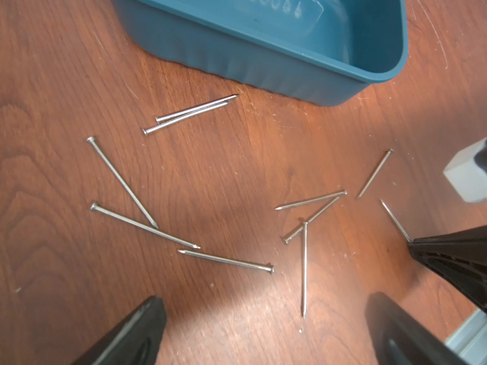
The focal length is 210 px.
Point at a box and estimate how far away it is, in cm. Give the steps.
Pixel: (248, 58)
Edge pixels: (137, 44), (408, 44)
Span in pixels = 408 − 137 = 271 px
Real span ≈ 22.0 cm
Distance from the camera = focal length × real span ÷ span in pixels = 210 × 22.0 ÷ 271 = 17.0 cm
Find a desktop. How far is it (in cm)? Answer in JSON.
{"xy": [32, 82], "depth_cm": 14.9}
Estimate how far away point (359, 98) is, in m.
0.247
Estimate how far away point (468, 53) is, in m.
0.347
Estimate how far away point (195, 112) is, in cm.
18.2
